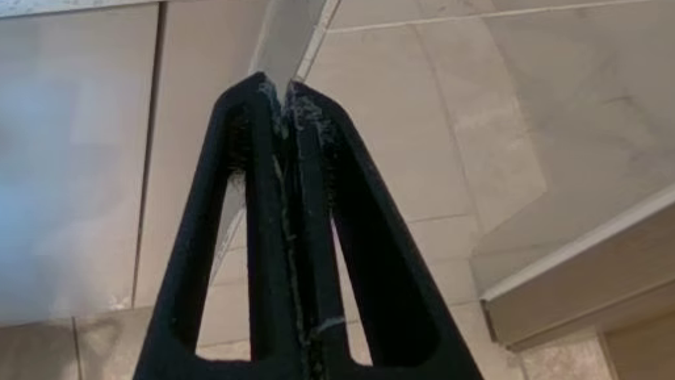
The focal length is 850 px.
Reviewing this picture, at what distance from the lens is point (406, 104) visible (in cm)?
46.8

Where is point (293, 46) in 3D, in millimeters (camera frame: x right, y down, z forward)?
(-21, -65, 385)

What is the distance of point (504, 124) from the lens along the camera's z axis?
530 millimetres

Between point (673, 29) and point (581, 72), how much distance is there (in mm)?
50

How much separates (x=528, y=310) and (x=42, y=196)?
623mm

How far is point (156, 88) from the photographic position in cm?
45.8

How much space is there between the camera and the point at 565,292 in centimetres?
93.9

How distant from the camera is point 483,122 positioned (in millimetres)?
518

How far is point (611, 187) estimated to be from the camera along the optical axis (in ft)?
2.364

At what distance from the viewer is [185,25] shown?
0.398 metres

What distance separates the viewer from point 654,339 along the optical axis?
1.076m

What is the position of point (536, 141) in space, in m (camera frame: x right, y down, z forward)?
(0.124, -0.031, 0.569)

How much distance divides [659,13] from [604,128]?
0.514 feet

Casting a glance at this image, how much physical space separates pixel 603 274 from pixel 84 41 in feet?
2.058

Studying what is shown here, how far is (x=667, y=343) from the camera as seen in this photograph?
1060mm

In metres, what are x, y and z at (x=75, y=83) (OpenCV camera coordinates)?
(-0.137, -0.055, 0.424)

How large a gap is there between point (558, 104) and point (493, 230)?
0.295 m
